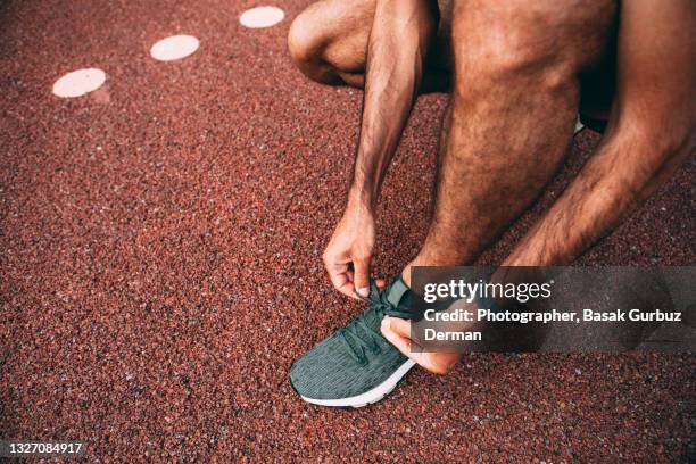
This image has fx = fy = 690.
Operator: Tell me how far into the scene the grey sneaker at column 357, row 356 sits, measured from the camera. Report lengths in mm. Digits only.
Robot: 847
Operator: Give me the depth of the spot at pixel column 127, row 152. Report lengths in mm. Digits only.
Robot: 1145
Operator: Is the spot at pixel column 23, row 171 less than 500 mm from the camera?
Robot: No.
